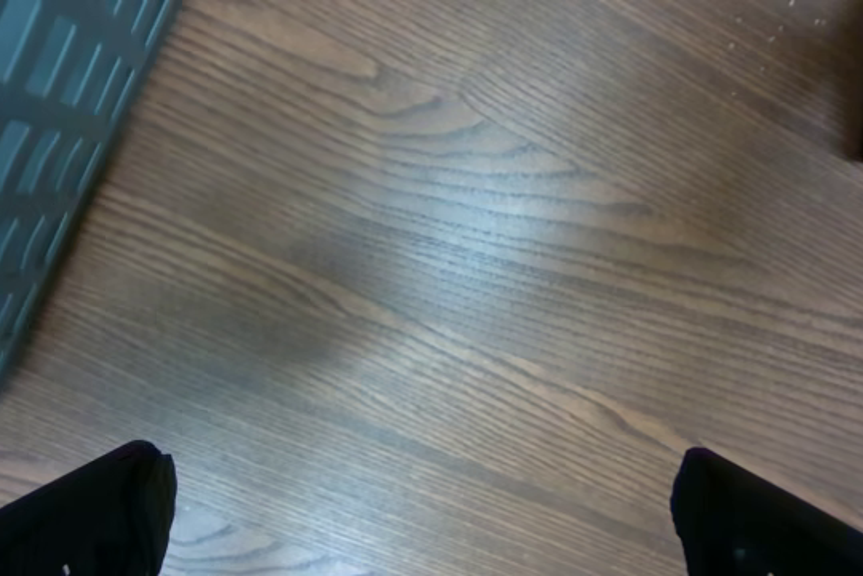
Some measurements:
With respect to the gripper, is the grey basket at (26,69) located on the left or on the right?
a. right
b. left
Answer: b. left
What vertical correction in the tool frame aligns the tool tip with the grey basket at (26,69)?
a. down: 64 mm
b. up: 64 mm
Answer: b. up: 64 mm
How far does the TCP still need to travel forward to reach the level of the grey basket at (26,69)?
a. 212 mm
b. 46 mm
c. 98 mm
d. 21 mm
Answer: c. 98 mm
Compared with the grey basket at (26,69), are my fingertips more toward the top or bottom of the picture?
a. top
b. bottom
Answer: b. bottom
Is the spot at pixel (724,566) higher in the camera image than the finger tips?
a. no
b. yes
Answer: a. no
